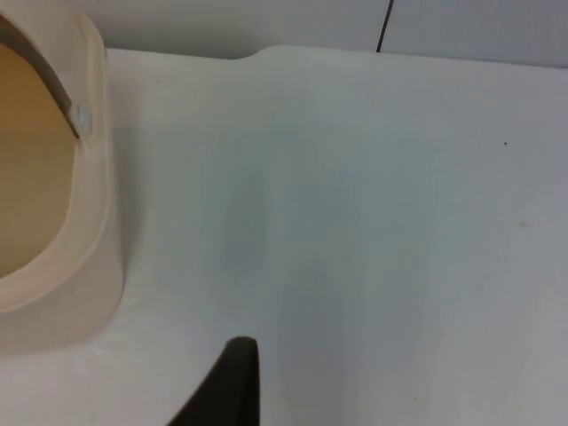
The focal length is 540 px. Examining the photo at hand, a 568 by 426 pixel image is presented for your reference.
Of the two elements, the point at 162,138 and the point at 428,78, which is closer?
the point at 162,138

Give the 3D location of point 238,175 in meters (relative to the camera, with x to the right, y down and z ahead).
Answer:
(-0.043, -0.051, 0.517)

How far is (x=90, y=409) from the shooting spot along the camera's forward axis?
0.411 meters

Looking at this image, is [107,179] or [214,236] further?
[214,236]

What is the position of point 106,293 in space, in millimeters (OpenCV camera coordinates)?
(-130, 48, 402)

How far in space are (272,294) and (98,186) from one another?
0.584ft

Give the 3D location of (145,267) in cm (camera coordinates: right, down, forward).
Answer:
(-11.8, 3.4, 46.7)

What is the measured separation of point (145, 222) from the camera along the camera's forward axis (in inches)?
19.20

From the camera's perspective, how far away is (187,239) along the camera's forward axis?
1.581ft

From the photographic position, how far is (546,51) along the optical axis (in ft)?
1.919

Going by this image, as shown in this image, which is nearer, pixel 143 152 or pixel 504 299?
pixel 504 299

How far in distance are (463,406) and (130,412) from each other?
25.7cm

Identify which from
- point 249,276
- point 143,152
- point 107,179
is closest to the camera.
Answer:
point 107,179

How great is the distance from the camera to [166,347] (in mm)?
435

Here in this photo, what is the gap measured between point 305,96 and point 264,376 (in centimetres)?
29.4

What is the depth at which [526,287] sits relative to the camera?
1.565 feet

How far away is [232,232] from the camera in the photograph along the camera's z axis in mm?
487

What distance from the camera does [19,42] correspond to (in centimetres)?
28.9

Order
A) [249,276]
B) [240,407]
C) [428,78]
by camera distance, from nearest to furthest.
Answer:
[240,407] → [249,276] → [428,78]

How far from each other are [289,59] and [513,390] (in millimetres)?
391

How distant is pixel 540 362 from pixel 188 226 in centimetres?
31.9

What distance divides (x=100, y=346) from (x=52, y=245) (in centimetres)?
13.8

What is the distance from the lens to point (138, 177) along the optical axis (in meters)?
0.510
